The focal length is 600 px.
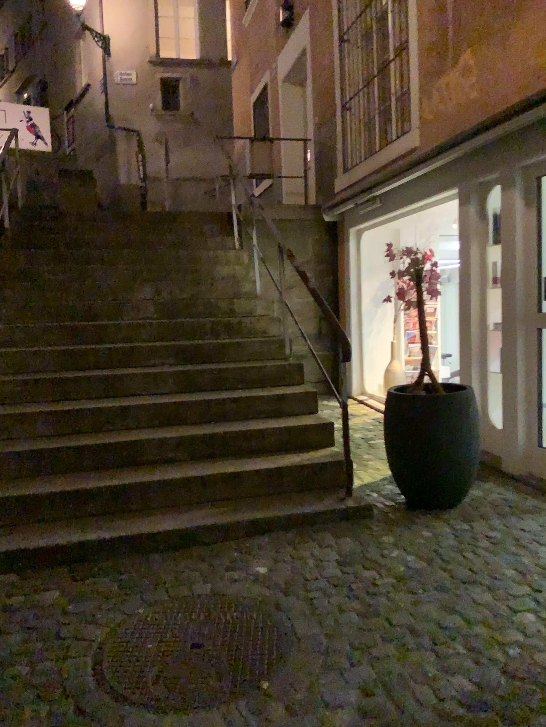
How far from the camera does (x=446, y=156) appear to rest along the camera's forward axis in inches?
169

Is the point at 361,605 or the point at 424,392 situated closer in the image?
the point at 361,605

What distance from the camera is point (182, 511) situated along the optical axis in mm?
3250

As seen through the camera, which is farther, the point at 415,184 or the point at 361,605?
the point at 415,184

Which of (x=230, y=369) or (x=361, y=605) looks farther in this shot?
(x=230, y=369)

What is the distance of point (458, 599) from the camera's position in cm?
243

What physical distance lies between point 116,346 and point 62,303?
77 centimetres

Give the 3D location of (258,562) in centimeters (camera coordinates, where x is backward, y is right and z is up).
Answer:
(-286, -6, -98)

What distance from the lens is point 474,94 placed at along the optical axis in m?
4.07

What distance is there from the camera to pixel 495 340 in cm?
429

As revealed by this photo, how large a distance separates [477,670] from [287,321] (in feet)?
9.74

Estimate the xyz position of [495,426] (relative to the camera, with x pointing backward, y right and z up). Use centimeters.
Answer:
(-429, 159, -50)

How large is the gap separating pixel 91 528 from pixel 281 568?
1022 millimetres

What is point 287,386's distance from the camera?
14.2 ft

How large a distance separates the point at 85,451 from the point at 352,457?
1.95 m

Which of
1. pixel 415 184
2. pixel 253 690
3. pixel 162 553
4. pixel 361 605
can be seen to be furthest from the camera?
pixel 415 184

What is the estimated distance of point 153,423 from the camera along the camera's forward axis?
3.84 meters

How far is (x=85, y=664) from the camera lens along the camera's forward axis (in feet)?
6.97

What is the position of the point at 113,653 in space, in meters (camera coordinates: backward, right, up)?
(-2.19, -0.57, -1.08)

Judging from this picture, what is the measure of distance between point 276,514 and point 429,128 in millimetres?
3067

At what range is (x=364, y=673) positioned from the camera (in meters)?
2.02

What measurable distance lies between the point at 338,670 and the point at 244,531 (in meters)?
1.21

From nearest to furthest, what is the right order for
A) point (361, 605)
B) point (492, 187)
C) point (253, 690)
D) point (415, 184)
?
1. point (253, 690)
2. point (361, 605)
3. point (492, 187)
4. point (415, 184)
